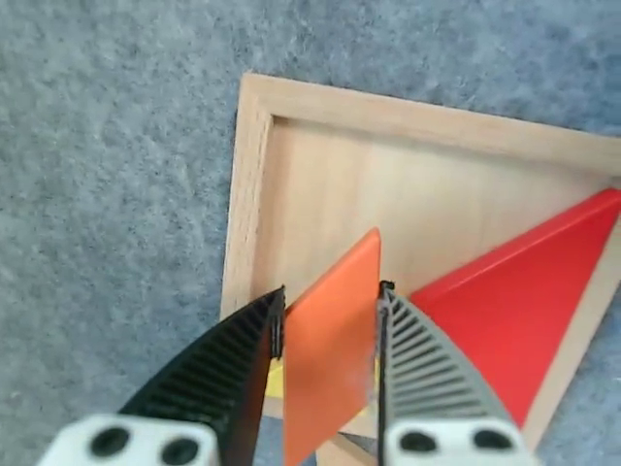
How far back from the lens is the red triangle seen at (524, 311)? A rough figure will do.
Approx. 5 in
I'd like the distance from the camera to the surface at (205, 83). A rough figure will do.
Approx. 5 in
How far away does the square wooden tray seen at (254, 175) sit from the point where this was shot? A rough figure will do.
Approx. 5 in
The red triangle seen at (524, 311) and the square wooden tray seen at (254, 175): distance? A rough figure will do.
Approx. 4 in
